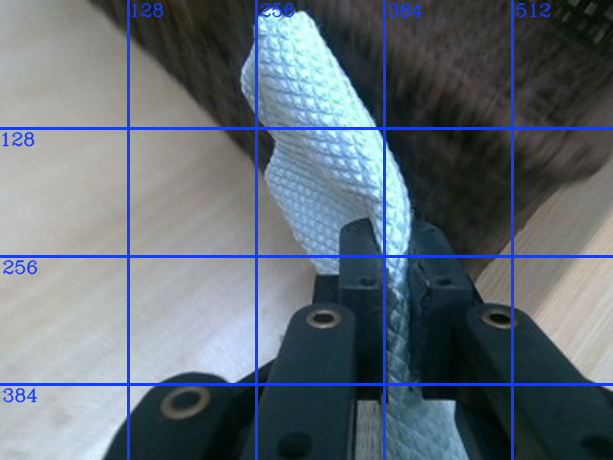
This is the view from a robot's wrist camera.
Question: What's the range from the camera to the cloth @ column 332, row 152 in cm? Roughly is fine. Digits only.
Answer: 10

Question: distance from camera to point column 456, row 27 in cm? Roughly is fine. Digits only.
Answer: 28

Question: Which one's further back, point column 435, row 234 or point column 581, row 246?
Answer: point column 581, row 246

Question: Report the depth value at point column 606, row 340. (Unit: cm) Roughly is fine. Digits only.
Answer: 19

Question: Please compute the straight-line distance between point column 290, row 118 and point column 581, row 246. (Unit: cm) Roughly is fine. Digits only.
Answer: 19

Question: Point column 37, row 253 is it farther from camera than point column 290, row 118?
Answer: yes

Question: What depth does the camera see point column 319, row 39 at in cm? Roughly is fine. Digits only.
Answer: 11

